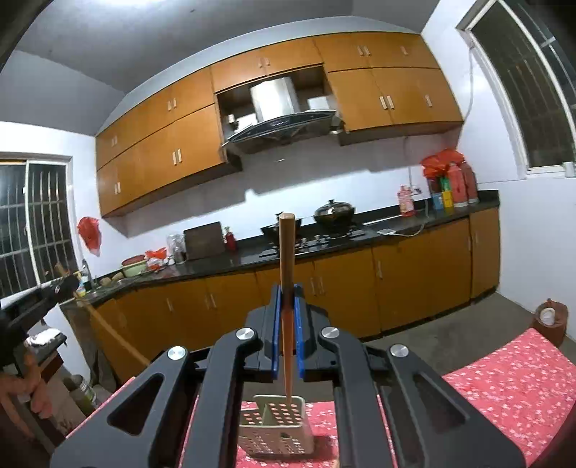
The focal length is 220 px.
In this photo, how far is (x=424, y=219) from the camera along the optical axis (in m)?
1.33

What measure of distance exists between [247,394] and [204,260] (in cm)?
116.1

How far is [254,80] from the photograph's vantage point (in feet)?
4.71

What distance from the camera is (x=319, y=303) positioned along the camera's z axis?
1.37 metres

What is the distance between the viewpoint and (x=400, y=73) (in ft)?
4.16

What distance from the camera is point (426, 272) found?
1.26m

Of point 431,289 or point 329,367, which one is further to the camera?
point 431,289

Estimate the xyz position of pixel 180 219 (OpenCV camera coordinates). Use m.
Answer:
(-1.058, -0.148, 2.032)

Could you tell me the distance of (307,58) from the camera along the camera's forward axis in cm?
135.0

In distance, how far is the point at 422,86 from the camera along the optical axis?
125.8 cm

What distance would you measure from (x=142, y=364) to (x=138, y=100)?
2494mm

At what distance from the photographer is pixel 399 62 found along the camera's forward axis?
1.25m

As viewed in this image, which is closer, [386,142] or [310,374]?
[310,374]

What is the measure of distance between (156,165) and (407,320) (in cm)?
232.7

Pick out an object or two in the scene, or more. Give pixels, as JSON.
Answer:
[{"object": "red flowered tablecloth", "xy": [504, 382]}, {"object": "perforated utensil holder", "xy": [275, 428]}, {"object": "steel range hood", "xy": [277, 115]}]

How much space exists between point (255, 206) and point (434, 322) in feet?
5.76

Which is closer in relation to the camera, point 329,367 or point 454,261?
point 329,367

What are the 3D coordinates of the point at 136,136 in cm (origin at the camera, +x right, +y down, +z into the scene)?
(-143.2, -92.2, 159.9)
